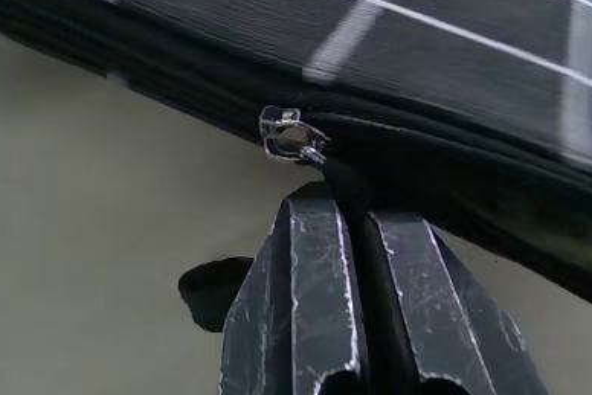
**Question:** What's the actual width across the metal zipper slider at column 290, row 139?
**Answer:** 1.1cm

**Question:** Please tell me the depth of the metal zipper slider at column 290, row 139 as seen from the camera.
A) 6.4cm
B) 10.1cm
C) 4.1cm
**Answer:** B

